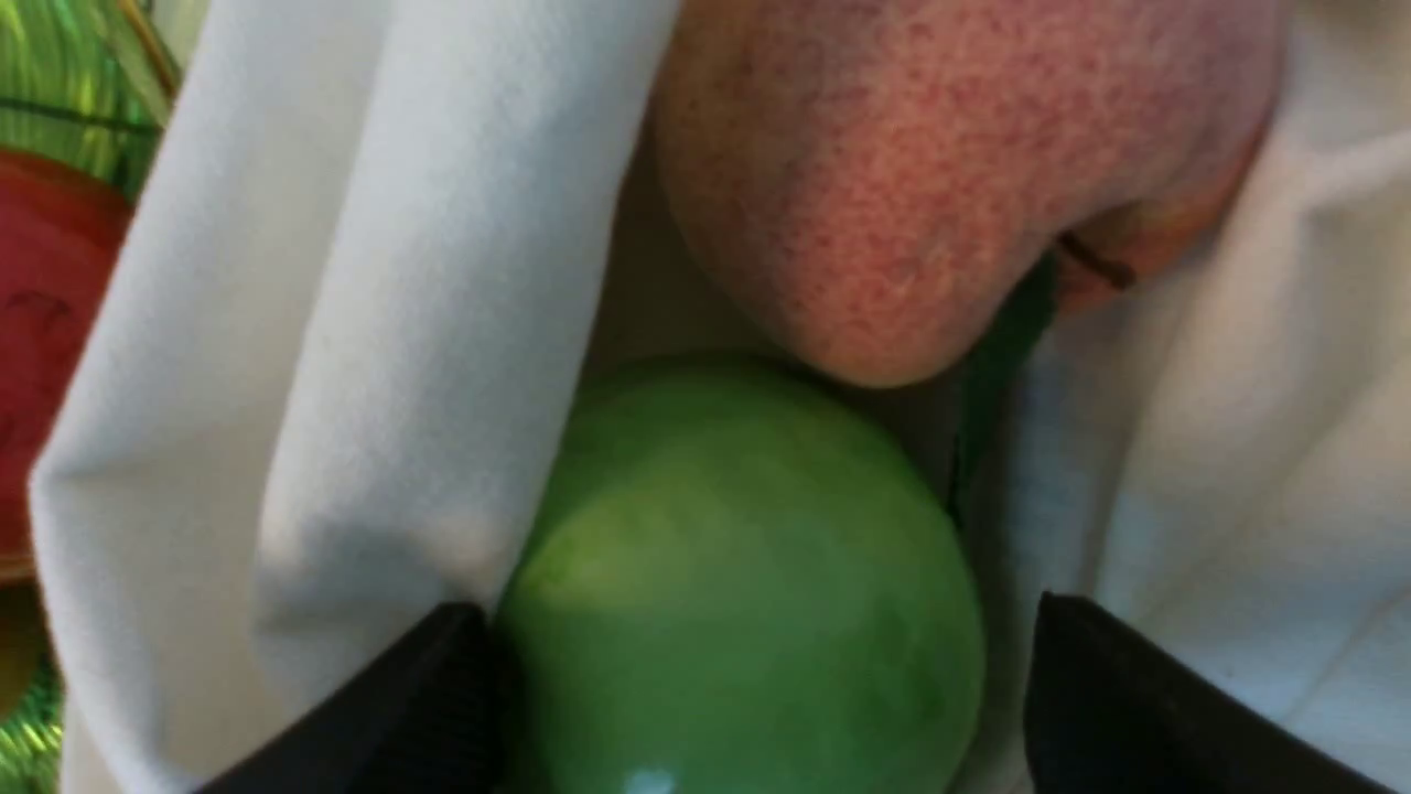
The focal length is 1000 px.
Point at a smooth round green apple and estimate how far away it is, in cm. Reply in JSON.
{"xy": [736, 621], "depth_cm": 10.4}
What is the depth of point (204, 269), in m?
0.100
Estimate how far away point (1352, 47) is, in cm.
11.1
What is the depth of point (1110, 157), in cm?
9.9
